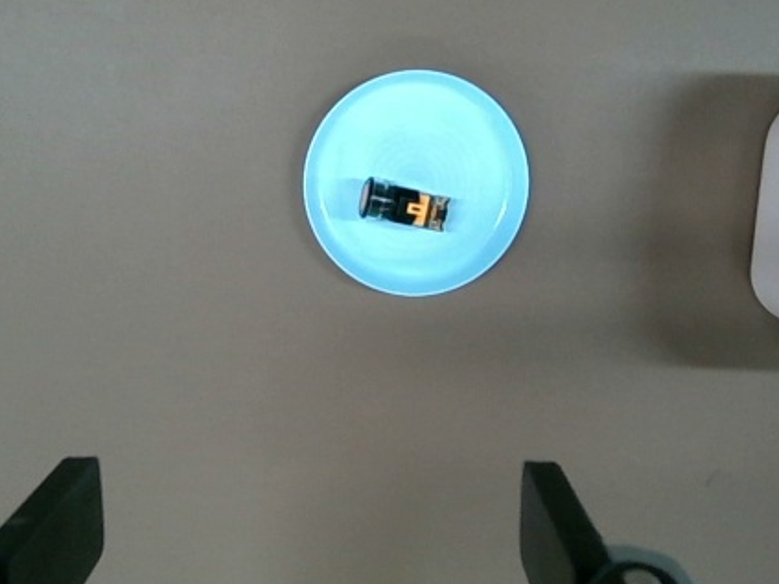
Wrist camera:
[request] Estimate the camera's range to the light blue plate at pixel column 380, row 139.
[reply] 597 millimetres
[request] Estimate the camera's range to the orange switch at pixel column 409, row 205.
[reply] 567 millimetres
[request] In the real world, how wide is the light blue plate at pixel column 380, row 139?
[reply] 189 millimetres
